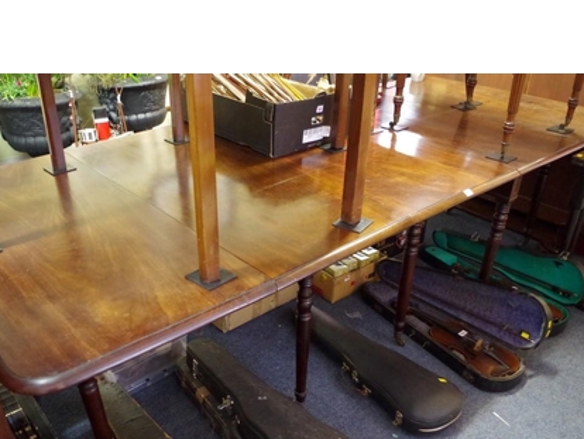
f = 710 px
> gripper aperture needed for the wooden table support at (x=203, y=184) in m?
0.05 m.
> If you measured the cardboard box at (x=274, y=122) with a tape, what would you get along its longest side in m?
0.53 m.
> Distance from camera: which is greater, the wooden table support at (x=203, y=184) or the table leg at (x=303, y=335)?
The table leg.
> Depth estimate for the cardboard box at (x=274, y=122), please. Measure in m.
2.53 m.
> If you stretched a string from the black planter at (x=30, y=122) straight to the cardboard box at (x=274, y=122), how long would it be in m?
1.80 m.
